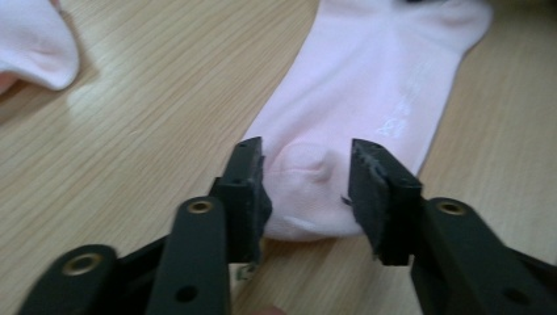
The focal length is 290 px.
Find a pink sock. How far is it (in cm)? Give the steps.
Location: (364, 88)
Edge pixels: (291, 70), (428, 148)
Apparent size = √((428 − 291)² + (148 − 70)²) = 158 px
True size ≈ 7.4 cm
Depth = focal length × true size / apparent size = 290 × 7.4 / 158 = 13.6 cm
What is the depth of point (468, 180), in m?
0.119
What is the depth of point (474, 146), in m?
0.127
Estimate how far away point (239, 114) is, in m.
0.131
